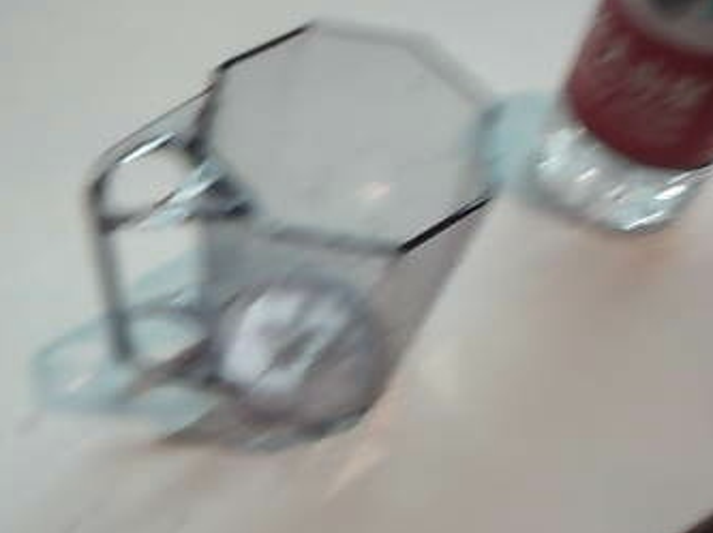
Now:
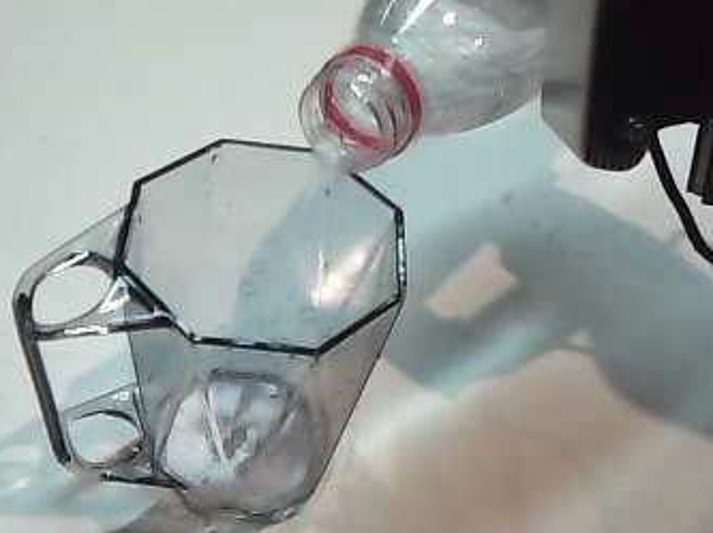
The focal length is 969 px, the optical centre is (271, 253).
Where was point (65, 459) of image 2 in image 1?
[124, 359]
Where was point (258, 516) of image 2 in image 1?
[314, 427]
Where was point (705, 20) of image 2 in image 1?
moved
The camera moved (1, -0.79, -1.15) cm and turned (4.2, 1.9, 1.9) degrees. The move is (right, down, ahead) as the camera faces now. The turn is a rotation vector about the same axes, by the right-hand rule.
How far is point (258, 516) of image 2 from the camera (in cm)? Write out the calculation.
In image 1: (314, 427)
Lens distortion: small
Corrected for the turn = (314, 427) rotated by (-4.2, -1.9, -1.9) degrees = (289, 500)
Parallax in x = 289 − 258 = 31 px
Pixels from centre = 289 − 271 = 18 px
Depth = (focal length × move right − pixels from centre × move ahead) / parallax = (969 × 1 − 18 × (-1.15)) / 31 = (969 − (-20.7)) / 31 = 989.7 / 31 = 31.9 cm
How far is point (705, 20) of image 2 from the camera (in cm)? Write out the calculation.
In image 1: it moved, so can't triangulate
Estimated depth ≈ 25.4 cm
